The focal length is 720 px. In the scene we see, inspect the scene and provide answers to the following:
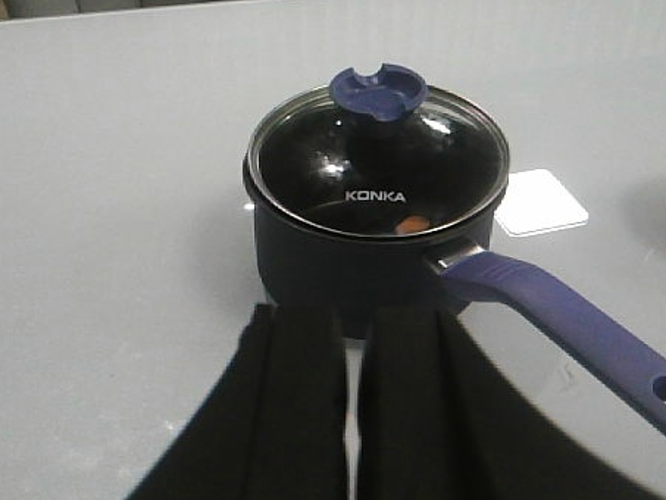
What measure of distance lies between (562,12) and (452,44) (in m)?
0.189

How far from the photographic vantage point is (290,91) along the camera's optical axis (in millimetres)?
729

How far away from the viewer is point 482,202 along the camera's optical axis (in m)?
0.421

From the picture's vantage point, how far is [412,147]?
44.0 cm

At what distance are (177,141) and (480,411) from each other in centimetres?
59.5

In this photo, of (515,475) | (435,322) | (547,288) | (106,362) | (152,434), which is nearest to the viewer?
(515,475)

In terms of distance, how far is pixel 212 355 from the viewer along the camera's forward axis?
1.491ft

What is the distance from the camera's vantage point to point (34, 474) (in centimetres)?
39.3

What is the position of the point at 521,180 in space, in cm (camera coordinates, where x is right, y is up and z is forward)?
(16.0, 5.9, 60.4)

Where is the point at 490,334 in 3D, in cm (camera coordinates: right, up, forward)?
(10.0, -5.4, 46.3)

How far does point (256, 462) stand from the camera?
8.4 centimetres

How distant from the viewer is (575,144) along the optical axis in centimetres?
65.0

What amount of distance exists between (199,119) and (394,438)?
2.045ft

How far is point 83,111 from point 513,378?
479 mm

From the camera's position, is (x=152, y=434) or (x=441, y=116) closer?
(x=152, y=434)

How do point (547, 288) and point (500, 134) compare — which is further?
point (500, 134)

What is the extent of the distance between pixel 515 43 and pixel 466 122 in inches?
16.02

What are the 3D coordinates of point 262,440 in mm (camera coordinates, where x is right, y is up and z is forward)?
(-8, -22, 87)

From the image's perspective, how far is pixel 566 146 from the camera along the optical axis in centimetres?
64.8

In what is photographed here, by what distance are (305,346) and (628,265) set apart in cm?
46.7

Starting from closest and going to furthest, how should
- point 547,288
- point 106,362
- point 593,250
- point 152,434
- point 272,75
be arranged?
point 547,288, point 152,434, point 106,362, point 593,250, point 272,75

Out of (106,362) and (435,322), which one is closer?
(435,322)

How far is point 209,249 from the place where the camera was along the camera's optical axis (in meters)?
0.534
